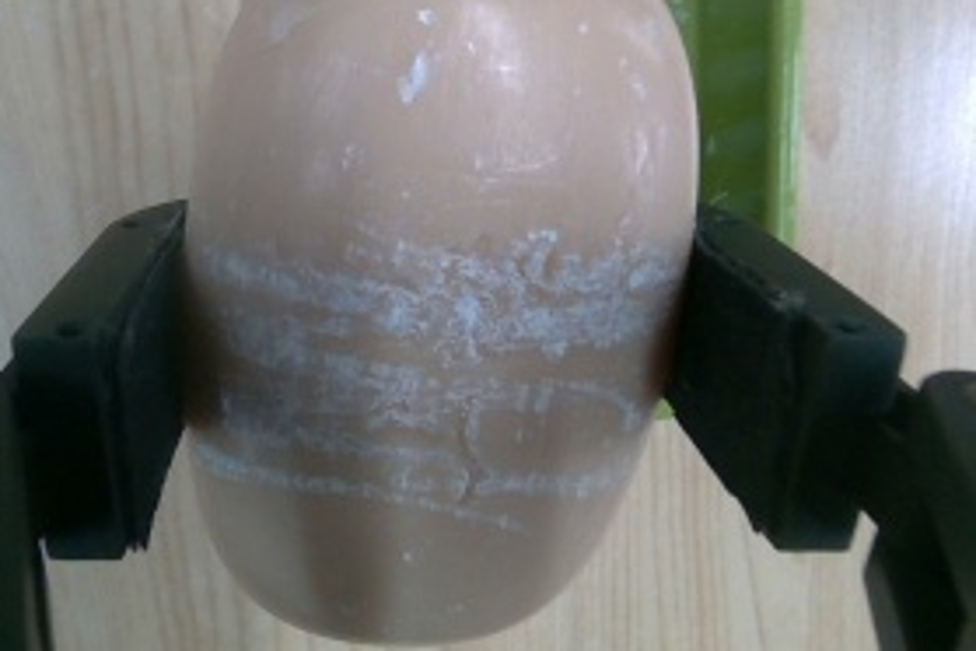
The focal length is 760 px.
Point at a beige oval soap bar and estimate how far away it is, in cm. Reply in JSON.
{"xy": [446, 187], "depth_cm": 6.6}
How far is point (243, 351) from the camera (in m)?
0.07
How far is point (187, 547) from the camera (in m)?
0.18
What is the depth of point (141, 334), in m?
0.07
